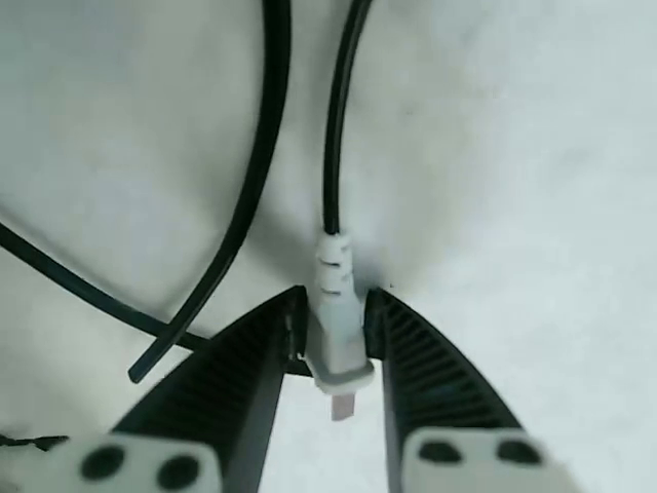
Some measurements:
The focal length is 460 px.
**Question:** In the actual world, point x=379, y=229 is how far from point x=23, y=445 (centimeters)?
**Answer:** roughly 18.6 cm

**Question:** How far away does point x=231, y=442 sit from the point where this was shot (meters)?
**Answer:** It's roughly 0.081 m from the lens.

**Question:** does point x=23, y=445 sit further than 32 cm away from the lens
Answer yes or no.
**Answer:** No.

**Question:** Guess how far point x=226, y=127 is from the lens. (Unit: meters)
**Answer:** I'd estimate 0.107 m.

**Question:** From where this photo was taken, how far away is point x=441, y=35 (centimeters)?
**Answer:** Its depth is about 9.0 cm.

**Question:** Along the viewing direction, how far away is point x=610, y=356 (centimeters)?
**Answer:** Close to 12.7 cm.

